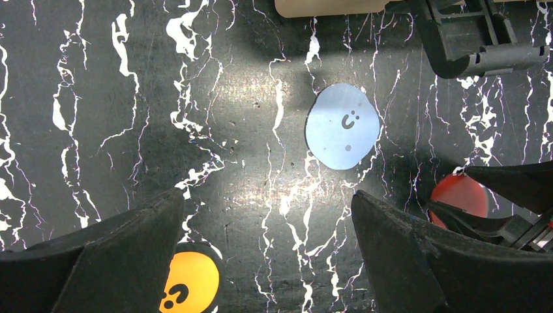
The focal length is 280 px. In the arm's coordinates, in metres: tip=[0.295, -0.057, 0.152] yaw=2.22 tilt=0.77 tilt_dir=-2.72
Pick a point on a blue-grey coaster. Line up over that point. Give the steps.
Blue-grey coaster: at (343, 127)
Where the gripper would land: (238, 159)
Gap right in the image ≈ 0.110 m
Gap up in the image ≈ 0.032 m
Image right, in the arm's axes = (cos(yaw), sin(yaw)) = (cos(2.22), sin(2.22)) = (-0.605, 0.797)
Image up, in the arm's axes = (-sin(yaw), cos(yaw)) = (-0.797, -0.605)
Move = gap right × image right + gap up × image up = 0.110 × (-0.605, 0.797) + 0.032 × (-0.797, -0.605) = (-0.092, 0.068) m
New position = tip + move = (0.295, -0.057) + (-0.092, 0.068) = (0.203, 0.011) m
Distance to move = √((-0.092)² + 0.068²) = 0.114 m
Lined up before the move (within 0.02 m)? 0.114 ≥ 0.02, so no
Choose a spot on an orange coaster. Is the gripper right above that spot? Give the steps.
Orange coaster: at (192, 280)
Where the gripper would land: (238, 159)
Gap right in the image ≈ -0.049 m
Gap up in the image ≈ -0.125 m
Image right, in the arm's axes = (cos(yaw), sin(yaw)) = (cos(2.22), sin(2.22)) = (-0.605, 0.797)
Image up, in the arm's axes = (-sin(yaw), cos(yaw)) = (-0.797, -0.605)
Move = gap right × image right + gap up × image up = -0.049 × (-0.605, 0.797) + (-0.125) × (-0.797, -0.605) = (0.129, 0.037) m
New position = tip + move = (0.295, -0.057) + (0.129, 0.037) = (0.424, -0.020) m
Distance to move = √(0.129² + 0.037²) = 0.134 m
Lined up (within 0.02 m)? 0.134 ≥ 0.02, so no
